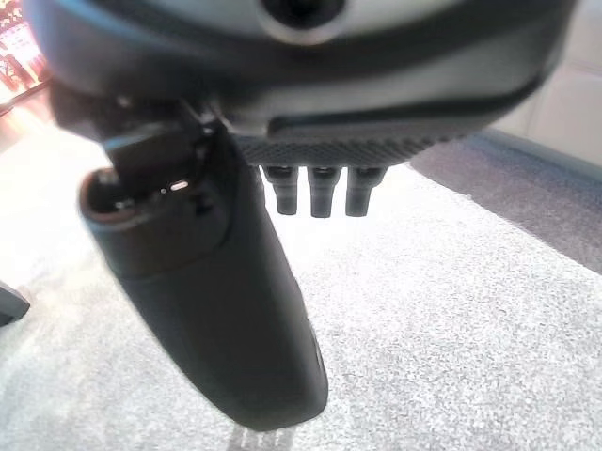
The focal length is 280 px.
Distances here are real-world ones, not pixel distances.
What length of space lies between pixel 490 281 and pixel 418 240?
0.142m

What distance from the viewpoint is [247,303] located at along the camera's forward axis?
68 millimetres

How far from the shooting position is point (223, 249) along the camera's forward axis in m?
0.062

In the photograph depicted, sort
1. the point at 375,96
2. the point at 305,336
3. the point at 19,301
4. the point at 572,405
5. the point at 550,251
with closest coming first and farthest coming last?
1. the point at 375,96
2. the point at 305,336
3. the point at 572,405
4. the point at 550,251
5. the point at 19,301

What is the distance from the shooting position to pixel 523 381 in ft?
1.202

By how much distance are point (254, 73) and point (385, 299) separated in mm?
500

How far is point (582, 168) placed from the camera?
510 millimetres

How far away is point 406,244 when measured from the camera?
1.848ft

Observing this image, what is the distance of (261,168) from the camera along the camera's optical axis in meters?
0.106

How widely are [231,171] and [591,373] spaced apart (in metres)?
0.512

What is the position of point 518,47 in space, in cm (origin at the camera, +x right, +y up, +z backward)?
(3.7, 3.2, -4.7)

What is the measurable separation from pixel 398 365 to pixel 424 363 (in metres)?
0.038

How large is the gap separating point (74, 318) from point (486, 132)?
106.6 centimetres

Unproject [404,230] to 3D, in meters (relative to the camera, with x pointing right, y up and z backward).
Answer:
(0.220, 0.012, -0.588)

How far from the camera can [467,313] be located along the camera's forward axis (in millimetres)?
443

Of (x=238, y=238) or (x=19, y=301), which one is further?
(x=19, y=301)

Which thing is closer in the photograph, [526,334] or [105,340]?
[526,334]

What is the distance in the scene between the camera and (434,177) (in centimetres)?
66.3

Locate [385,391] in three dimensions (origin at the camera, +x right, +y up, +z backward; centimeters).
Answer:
(12.5, -22.6, -41.2)

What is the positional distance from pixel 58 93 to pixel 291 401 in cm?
9.1

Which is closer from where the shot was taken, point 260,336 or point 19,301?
point 260,336

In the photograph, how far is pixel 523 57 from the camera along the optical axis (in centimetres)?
4.8

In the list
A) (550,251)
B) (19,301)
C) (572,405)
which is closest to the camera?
(572,405)
